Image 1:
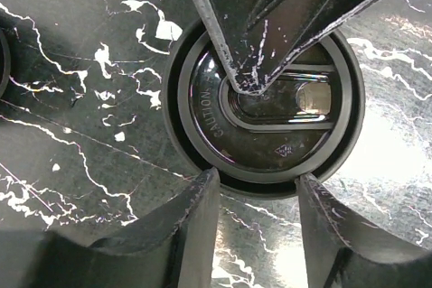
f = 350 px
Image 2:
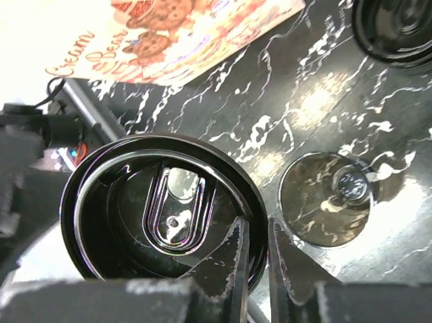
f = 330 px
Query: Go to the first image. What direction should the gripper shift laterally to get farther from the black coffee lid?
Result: left
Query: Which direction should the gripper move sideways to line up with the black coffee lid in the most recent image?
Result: right
